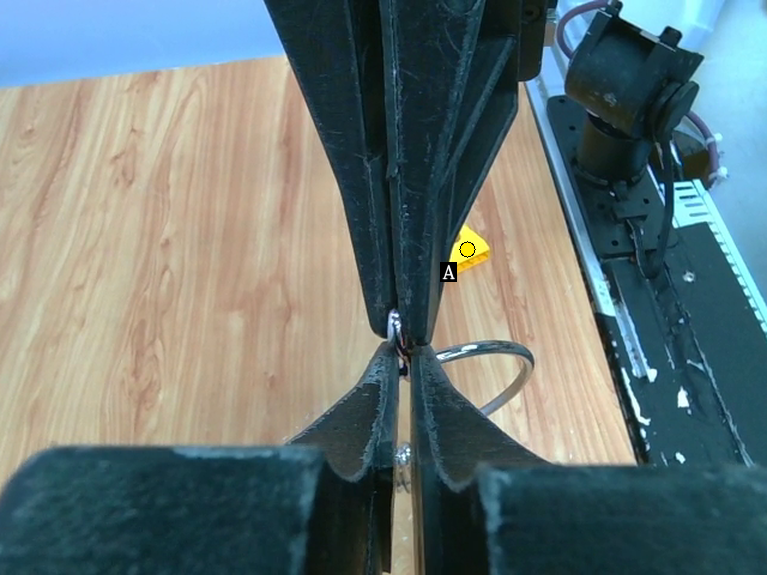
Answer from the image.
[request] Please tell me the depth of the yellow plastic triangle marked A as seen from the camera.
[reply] 438mm
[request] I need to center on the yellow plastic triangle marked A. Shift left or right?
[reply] Right
